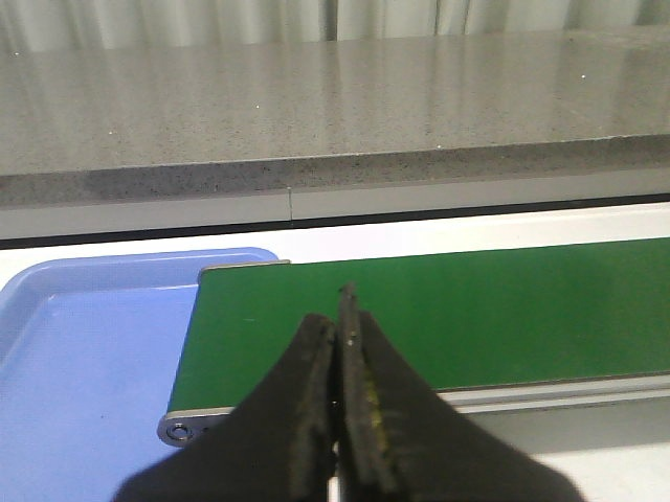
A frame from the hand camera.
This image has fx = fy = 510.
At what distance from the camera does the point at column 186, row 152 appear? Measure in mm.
595 mm
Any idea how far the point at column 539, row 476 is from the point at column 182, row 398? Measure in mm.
298 mm
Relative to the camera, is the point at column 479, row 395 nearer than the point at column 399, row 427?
No
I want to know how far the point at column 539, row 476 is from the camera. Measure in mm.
61 mm
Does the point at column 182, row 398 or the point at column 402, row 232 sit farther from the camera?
The point at column 402, row 232
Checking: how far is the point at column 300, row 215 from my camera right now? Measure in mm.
623 mm
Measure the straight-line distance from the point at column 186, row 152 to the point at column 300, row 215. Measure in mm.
152 mm
